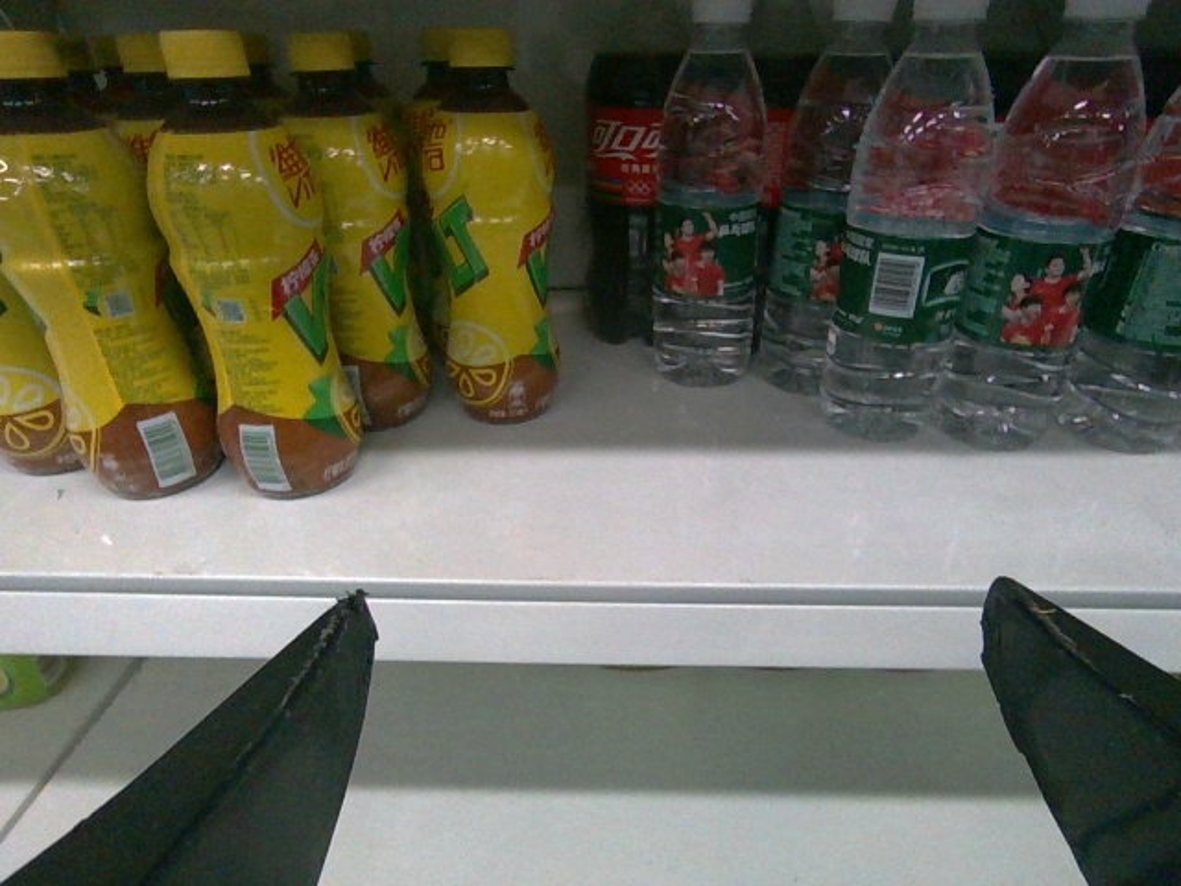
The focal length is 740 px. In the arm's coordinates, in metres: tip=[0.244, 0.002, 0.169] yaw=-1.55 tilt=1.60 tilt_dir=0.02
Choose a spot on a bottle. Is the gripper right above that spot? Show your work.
Bottle: pixel (925, 152)
Spot straight below the gripper: below the picture
Offset right in the picture ≈ 0.144 m
Offset up in the picture ≈ 0.297 m
Picture right, in the arm's axes = (cos(yaw), sin(yaw)) = (cos(-1.55), sin(-1.55)) = (0.021, -1.000)
Picture up, in the arm's axes = (-sin(yaw), cos(yaw)) = (1.000, 0.021)
Move = offset right × picture right + offset up × picture up = 0.144 × (0.021, -1.000) + 0.297 × (1.000, 0.021) = (0.300, -0.138) m
Goal = tip + move = (0.244, 0.002) + (0.300, -0.138) = (0.544, -0.136) m
Length of the move = √(0.300² + (-0.138)²) = 0.330 m
Lined up (within 0.02 m)? 0.330 ≥ 0.02, so no
